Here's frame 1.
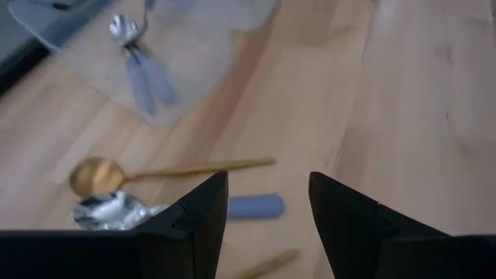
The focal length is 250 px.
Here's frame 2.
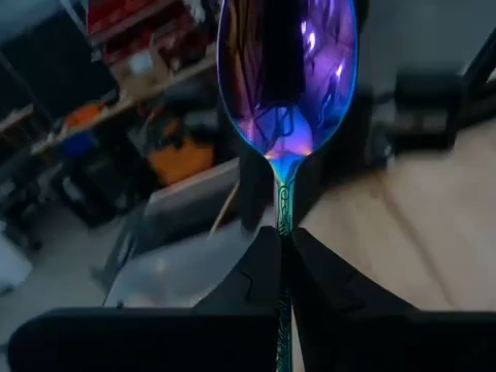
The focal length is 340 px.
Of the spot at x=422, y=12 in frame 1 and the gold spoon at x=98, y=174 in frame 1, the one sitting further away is the spot at x=422, y=12 in frame 1.
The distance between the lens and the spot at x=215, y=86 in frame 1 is 28.2 centimetres.
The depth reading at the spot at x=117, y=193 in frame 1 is 20.5 centimetres.
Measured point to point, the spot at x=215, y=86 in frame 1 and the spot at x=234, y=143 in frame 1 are 8.0 centimetres apart.
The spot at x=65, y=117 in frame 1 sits 27.1 centimetres from the camera.
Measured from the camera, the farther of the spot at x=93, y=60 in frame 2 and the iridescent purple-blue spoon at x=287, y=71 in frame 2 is the spot at x=93, y=60 in frame 2.
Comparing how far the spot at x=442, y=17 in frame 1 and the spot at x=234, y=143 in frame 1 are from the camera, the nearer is the spot at x=234, y=143 in frame 1.
